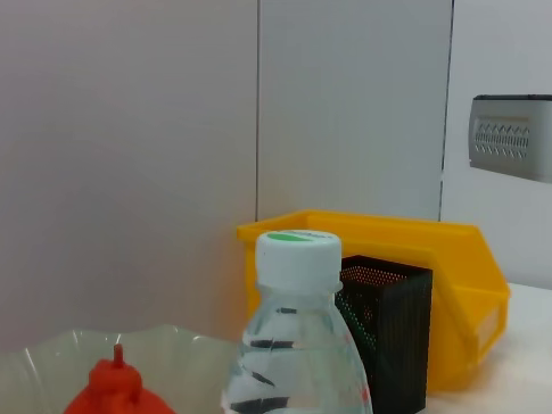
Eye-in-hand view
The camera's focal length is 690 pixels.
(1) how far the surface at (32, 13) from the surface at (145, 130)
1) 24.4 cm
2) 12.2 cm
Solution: 2)
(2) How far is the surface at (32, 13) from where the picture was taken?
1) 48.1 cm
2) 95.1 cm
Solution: 1)
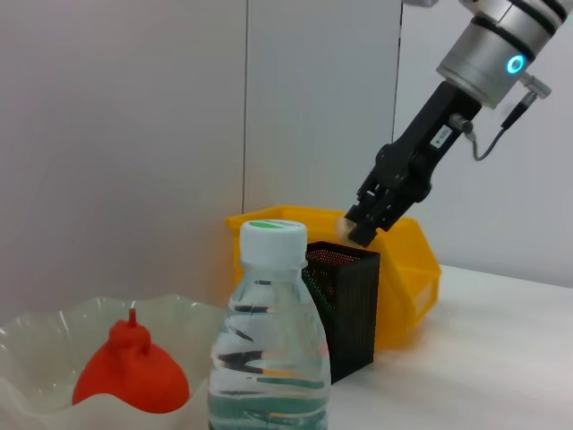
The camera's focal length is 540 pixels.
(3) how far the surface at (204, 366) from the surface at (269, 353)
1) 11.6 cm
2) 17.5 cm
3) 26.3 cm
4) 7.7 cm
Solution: 3)
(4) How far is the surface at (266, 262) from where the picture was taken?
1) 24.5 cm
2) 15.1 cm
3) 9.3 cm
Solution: 1)
